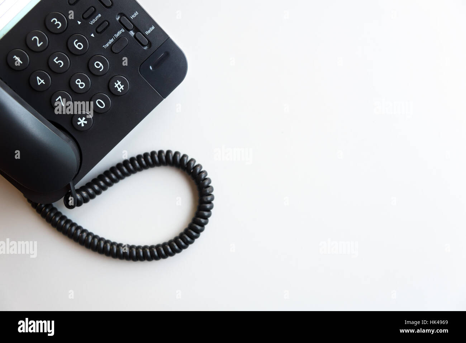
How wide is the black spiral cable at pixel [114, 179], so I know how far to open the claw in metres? About 0.111m.
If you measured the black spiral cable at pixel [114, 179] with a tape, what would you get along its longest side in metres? About 0.180m.
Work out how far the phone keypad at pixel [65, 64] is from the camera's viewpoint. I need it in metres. About 0.451m.
